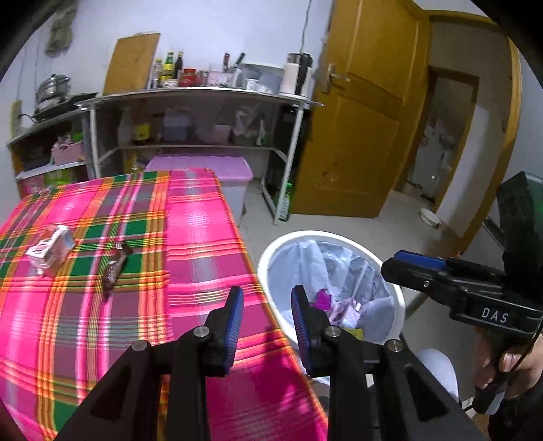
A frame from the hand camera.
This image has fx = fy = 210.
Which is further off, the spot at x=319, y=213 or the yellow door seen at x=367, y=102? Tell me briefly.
Probably the spot at x=319, y=213.
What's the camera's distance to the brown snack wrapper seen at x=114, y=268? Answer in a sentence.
The brown snack wrapper seen at x=114, y=268 sits about 7.5 inches away.
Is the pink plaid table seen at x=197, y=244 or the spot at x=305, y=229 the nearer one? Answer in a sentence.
The pink plaid table seen at x=197, y=244 sits closer.
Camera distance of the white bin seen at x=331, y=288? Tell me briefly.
About 16.4 inches from the camera.
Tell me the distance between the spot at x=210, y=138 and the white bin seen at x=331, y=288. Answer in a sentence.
My estimate is 42.2 inches.
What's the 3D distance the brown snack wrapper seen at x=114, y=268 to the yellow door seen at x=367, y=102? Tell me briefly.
54.6 inches or so.
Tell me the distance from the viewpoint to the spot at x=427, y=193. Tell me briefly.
Depth: 104.4 inches.
